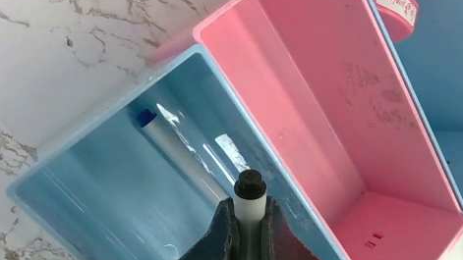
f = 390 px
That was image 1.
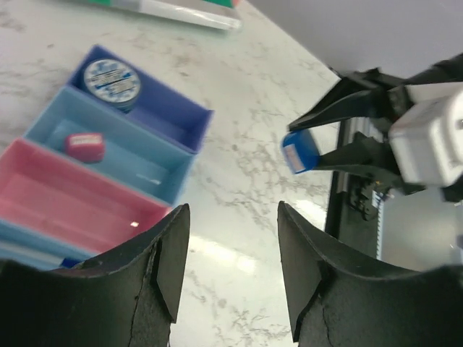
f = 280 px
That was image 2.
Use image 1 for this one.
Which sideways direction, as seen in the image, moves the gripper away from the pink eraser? left
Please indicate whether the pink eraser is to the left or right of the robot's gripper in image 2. left
